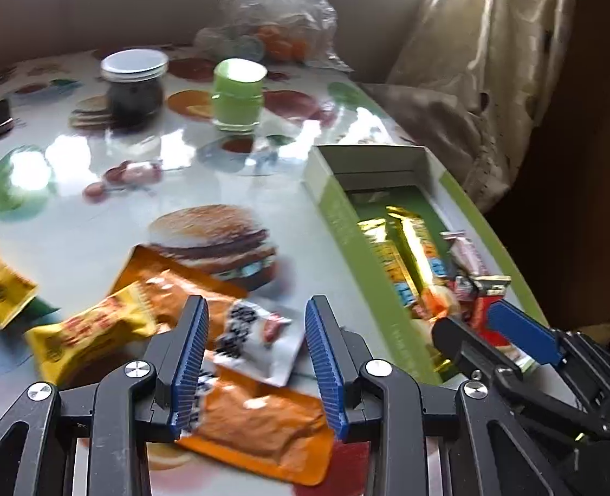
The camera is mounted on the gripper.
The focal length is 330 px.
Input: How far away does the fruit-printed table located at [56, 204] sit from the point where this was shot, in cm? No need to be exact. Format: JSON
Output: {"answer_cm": 21}
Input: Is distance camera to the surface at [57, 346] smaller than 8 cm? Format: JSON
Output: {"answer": false}
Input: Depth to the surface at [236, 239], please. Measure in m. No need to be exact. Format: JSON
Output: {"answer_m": 0.24}
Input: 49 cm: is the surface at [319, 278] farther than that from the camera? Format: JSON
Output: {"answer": false}
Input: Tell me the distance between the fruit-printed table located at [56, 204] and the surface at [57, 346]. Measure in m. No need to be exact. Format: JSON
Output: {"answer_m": 0.13}
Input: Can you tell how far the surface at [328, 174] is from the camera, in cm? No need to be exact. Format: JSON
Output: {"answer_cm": 26}
